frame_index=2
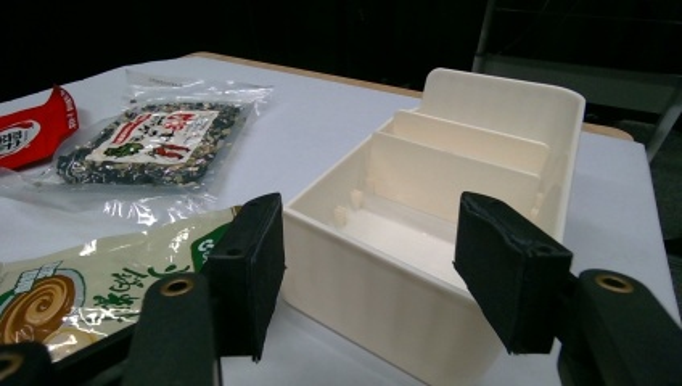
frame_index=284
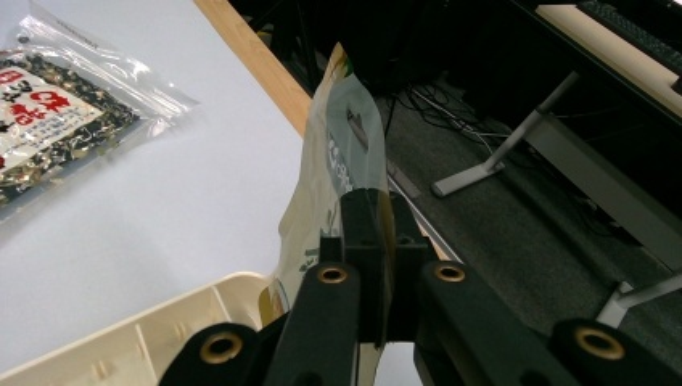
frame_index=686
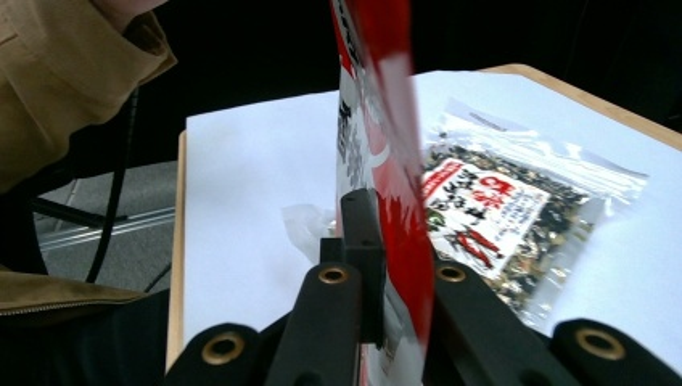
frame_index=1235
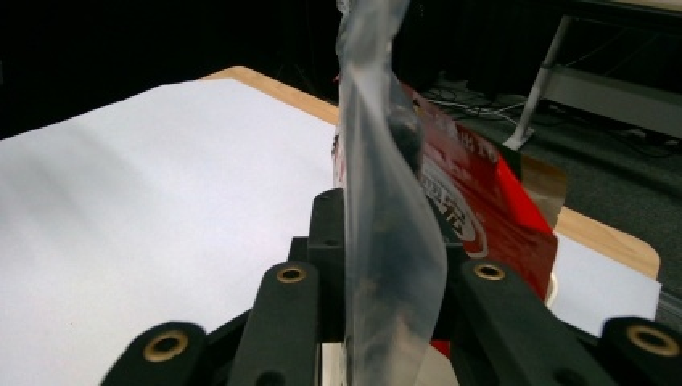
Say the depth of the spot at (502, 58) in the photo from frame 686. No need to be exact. 139 centimeters, roughly.
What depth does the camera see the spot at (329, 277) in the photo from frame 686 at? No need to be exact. 7 centimeters or so.
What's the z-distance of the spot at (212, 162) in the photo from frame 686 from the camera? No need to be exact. The depth is 40 centimeters.
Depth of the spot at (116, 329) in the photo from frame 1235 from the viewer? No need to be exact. Roughly 31 centimeters.
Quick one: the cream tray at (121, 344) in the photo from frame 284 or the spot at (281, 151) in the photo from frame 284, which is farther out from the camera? The spot at (281, 151) in the photo from frame 284 is the farther one.
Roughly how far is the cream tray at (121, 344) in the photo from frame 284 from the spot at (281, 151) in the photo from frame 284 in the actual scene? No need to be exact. About 25 centimeters, straight-line.
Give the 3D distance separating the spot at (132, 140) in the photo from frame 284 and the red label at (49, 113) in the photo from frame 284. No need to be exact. Around 7 centimeters.
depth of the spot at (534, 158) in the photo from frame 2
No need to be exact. Looks like 26 centimeters.
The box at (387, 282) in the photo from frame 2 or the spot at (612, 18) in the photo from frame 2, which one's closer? The closer one is the box at (387, 282) in the photo from frame 2.
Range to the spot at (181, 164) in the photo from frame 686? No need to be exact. I'd estimate 41 centimeters.
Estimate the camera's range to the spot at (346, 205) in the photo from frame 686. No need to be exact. Around 10 centimeters.
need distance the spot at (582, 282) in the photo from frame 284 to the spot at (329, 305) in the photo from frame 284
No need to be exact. Straight line: 174 centimeters.
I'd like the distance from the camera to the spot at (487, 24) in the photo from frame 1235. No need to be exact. About 187 centimeters from the camera.
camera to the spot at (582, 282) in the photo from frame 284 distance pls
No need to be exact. Looks like 144 centimeters.
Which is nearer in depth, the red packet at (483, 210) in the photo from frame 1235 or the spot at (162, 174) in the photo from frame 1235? The closer one is the red packet at (483, 210) in the photo from frame 1235.
